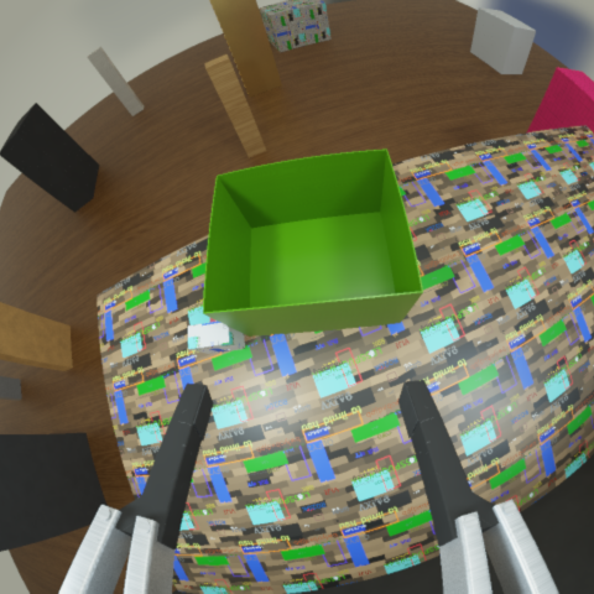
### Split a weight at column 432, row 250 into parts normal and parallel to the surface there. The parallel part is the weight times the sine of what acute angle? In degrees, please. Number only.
0

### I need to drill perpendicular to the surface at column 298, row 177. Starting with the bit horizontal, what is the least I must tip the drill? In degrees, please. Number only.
0

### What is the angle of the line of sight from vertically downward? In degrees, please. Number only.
20

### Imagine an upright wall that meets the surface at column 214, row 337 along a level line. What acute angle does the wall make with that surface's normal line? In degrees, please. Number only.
0

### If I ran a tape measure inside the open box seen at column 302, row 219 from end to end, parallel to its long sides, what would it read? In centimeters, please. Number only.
25.5

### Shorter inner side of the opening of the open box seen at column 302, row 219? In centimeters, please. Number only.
21.5

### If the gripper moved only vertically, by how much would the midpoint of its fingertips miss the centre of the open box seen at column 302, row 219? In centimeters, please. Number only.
20.2

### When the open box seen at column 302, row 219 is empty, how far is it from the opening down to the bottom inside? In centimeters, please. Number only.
16.5

